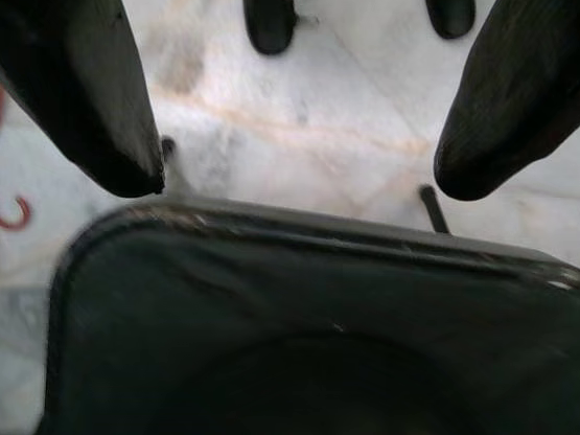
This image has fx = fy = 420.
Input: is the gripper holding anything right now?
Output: no, the gripper's fingers are open with nothing between them.
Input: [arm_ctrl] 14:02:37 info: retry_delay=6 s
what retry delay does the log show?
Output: the log shows a retry delay of 6 s.
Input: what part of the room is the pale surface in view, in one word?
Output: floor
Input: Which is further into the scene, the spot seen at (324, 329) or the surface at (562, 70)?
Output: spot seen at (324, 329)
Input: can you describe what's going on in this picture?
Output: the camera is looking down past two dark gripper fingers at a pale, marble-like floor with faint veins. a big dark object with rounded corners and a raised rim fills the lower part of the view. there's also a small red curved thing at the left edge and a few dark rounded shapes near the top.
